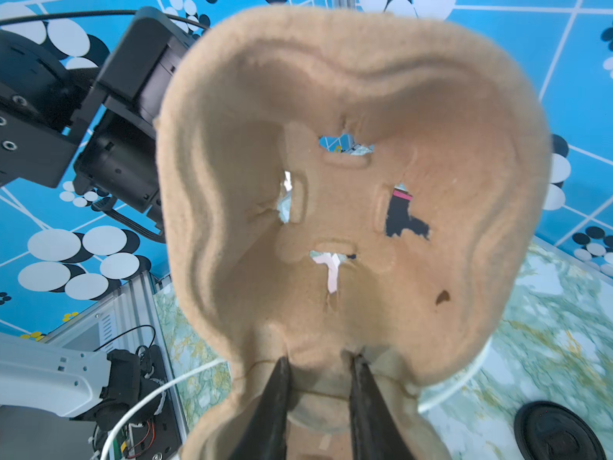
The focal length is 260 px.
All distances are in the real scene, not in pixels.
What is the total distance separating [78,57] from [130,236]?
33.0cm

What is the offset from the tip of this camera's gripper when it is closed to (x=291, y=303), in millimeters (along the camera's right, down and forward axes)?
(-8, -22, 6)

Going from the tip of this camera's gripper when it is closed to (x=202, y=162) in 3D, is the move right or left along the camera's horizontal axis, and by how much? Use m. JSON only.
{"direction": "left", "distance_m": 0.029}

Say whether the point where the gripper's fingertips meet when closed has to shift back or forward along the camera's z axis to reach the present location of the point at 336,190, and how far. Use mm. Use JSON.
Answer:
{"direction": "forward", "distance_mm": 21}

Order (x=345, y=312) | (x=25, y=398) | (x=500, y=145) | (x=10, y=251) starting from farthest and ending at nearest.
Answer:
(x=10, y=251) > (x=25, y=398) > (x=345, y=312) > (x=500, y=145)

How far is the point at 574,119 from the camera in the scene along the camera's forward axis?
0.37 m

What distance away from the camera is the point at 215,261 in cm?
8.2

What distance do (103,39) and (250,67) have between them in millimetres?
544

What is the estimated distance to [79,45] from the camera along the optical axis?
0.41 metres

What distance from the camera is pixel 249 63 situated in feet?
0.20

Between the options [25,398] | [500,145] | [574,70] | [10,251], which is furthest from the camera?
[10,251]

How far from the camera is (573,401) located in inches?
14.42

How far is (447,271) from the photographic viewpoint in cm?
8.4

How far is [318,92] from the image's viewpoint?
2.55 inches

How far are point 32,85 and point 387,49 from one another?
0.21 meters

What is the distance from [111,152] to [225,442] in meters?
0.19

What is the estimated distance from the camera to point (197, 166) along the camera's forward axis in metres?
0.07

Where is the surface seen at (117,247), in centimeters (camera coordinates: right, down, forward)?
(-43.3, 3.7, 59.6)

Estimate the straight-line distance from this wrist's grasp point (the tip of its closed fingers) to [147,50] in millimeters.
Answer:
186

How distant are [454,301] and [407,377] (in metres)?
0.03

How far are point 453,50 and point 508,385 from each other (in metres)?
0.51

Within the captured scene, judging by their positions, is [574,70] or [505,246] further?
[574,70]

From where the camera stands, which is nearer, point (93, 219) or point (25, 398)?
point (25, 398)

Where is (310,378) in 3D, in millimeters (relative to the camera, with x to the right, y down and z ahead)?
(2, 48, 91)

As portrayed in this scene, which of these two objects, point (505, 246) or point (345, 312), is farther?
point (345, 312)

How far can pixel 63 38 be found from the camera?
1.306 feet

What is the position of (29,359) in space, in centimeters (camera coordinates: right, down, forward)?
(-32.9, 14.3, 31.3)
